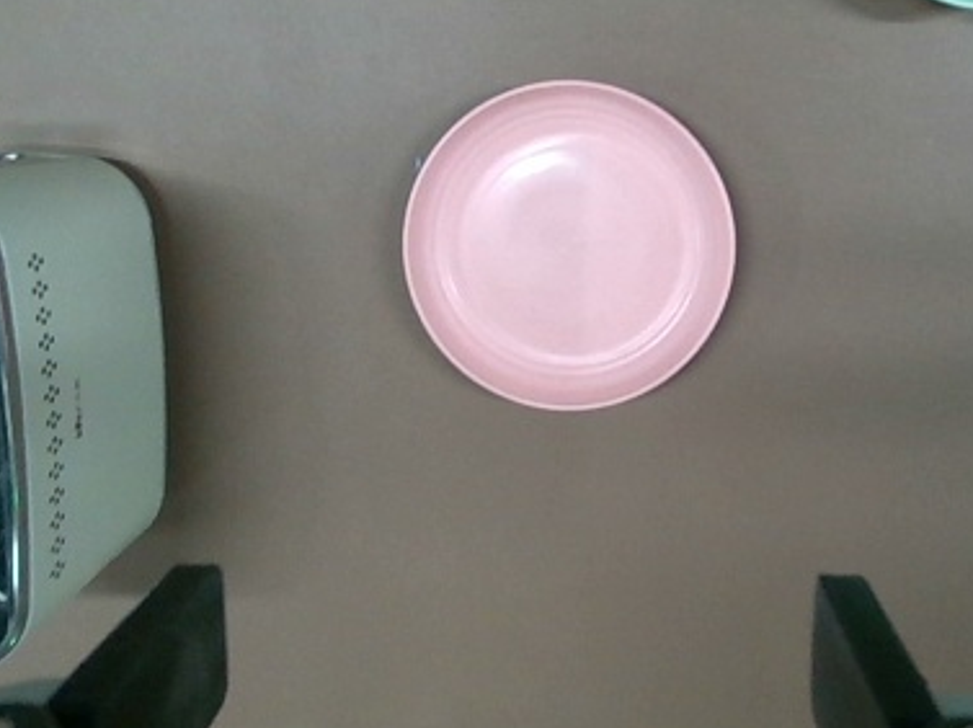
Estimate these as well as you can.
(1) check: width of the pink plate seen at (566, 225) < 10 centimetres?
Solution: no
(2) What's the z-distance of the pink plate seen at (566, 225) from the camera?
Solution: approximately 62.2 centimetres
